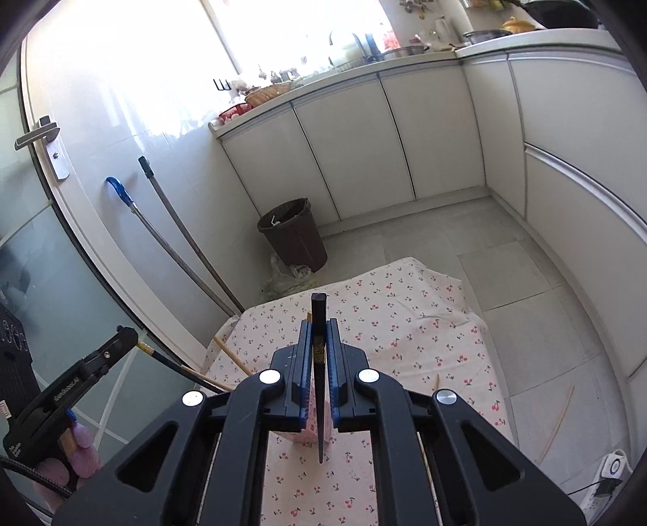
(1) Quick check: how far is the point at (335, 100) from the point at (161, 166)?
Options: 5233 millimetres | 1443 millimetres | 2748 millimetres | 758 millimetres
Solution: 758 millimetres
(2) Quick check: how far is the point at (204, 448) from the point at (436, 261)?
Options: 612 millimetres | 1002 millimetres
Solution: 1002 millimetres
(3) Quick check: how far is the point at (489, 446) from the point at (365, 372)?
Options: 30 millimetres | 52 millimetres | 91 millimetres | 160 millimetres
Solution: 52 millimetres
